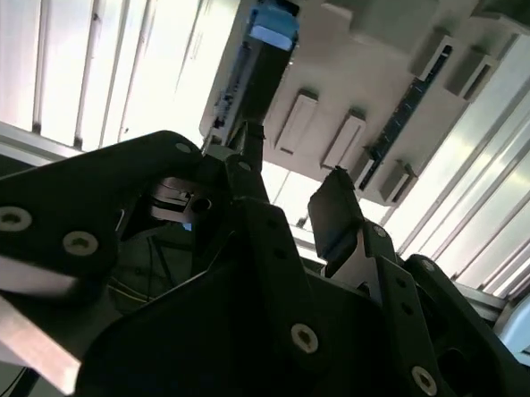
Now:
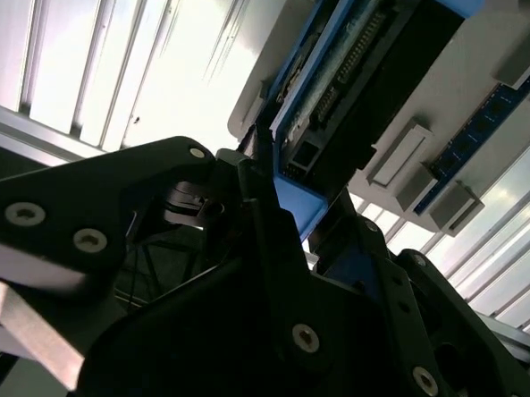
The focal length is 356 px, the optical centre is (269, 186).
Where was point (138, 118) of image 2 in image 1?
[127, 129]
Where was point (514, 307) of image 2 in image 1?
[470, 269]
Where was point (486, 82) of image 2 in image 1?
[404, 76]
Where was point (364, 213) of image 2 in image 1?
hidden
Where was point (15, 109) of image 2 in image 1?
[29, 129]
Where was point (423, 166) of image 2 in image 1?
[364, 150]
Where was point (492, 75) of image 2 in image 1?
[409, 70]
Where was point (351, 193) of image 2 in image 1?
[310, 178]
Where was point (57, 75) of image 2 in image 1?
[60, 99]
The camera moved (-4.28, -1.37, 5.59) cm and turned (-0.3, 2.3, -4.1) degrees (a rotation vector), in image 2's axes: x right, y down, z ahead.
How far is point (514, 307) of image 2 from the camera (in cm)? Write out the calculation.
Match in image 1: (470, 269)
Lens distortion: small
With the camera's turn undone = (470, 269) rotated by (0.3, -2.3, 4.1) degrees = (445, 279)
Parallax in x = 445 - 514 = -69 px
Pixels from centre = 445 - 269 = 176 px
Depth = (focal length · move right - pixels from centre · move ahead) / parallax = (356 · (-4.28) - 176 · 5.59) / (-69) = (-1523.68 - 983.84) / (-69) = -2507.52 / (-69) = 36.3 cm
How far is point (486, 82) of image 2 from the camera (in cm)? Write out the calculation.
Match in image 1: (404, 76)
Lens distortion: small
With the camera's turn undone = (404, 76) rotated by (0.3, -2.3, 4.1) degrees = (396, 85)
Parallax in x = 396 - 486 = -90 px
Pixels from centre = 396 - 269 = 127 px
Depth = (focal length · move right - pixels from centre · move ahead) / parallax = (356 · (-4.28) - 127 · 5.59) / (-90) = (-1523.68 - 709.93) / (-90) = -2233.61 / (-90) = 24.8 cm
